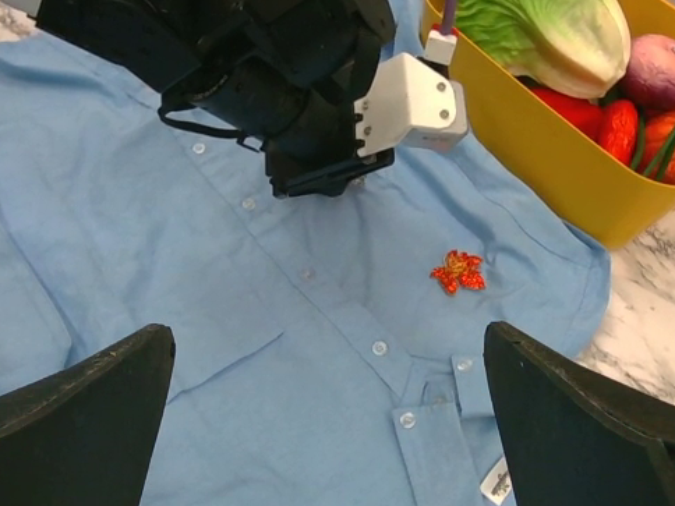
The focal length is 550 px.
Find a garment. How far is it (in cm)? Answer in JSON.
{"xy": [327, 446], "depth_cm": 39.3}
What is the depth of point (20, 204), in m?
0.47
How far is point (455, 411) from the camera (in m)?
0.41
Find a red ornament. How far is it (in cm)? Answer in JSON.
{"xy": [460, 272], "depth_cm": 47.2}
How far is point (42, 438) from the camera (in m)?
0.09
